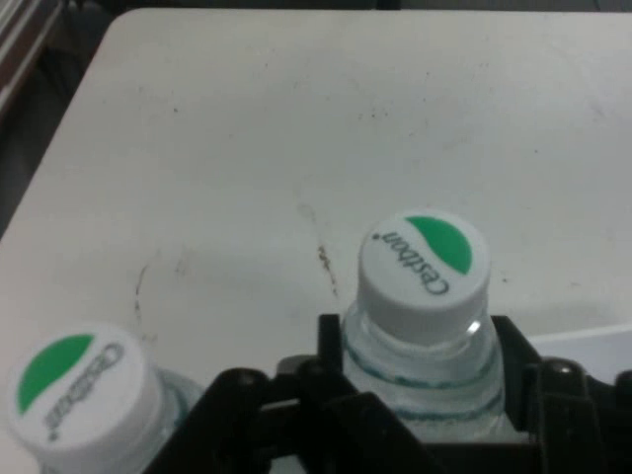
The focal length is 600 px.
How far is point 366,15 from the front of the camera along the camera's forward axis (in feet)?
1.761

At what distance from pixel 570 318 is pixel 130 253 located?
271mm

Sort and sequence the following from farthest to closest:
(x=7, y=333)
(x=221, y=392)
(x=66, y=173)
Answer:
(x=66, y=173)
(x=7, y=333)
(x=221, y=392)

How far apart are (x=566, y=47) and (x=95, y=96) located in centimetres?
38.5

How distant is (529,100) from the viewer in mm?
456

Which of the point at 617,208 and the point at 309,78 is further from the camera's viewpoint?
the point at 309,78

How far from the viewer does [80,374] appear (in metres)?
0.132

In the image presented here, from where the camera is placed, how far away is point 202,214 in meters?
0.405

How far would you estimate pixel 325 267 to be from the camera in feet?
1.223

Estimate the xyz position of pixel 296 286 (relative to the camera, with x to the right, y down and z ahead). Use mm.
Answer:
(-12, 31, 365)

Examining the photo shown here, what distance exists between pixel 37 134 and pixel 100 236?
483 mm

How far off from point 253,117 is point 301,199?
95 mm

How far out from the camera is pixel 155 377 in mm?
140

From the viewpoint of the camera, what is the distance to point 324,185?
0.416 m

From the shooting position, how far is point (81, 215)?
16.16 inches

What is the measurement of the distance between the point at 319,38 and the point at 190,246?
0.778 ft

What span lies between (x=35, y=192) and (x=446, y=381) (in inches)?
14.40

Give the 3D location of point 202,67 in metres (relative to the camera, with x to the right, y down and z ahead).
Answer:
(-0.095, -0.142, 0.504)

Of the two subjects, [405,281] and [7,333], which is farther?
[7,333]

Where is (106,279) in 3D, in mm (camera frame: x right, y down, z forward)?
(-132, 27, 377)

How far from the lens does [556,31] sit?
0.506 meters

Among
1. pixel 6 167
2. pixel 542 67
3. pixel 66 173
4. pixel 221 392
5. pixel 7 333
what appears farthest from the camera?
pixel 6 167

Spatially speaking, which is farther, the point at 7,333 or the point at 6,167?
the point at 6,167
